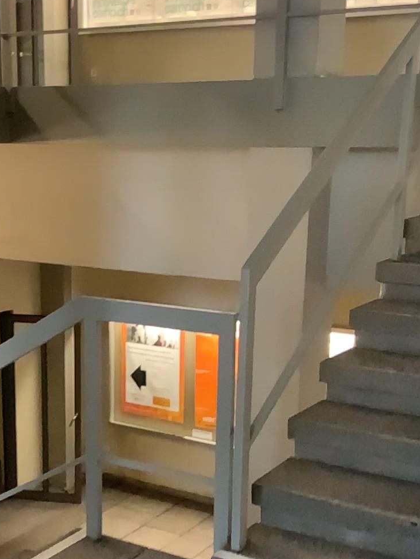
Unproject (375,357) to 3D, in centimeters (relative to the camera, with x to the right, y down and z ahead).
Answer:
(65, 31, 366)

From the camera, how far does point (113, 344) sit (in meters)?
3.31

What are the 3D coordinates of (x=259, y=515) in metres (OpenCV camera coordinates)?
(0.17, 0.81, 3.12)

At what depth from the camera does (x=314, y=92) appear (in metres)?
5.09

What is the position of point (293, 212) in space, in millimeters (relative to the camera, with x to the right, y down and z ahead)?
(279, -223, 3148)

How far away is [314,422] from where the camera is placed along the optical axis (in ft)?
11.3

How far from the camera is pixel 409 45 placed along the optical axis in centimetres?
416

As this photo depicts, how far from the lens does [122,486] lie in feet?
11.2

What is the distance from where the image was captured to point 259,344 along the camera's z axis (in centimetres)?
313

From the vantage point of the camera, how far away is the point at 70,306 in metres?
3.35

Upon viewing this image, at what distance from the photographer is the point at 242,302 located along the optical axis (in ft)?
9.92

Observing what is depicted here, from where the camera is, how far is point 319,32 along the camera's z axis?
5.06 meters
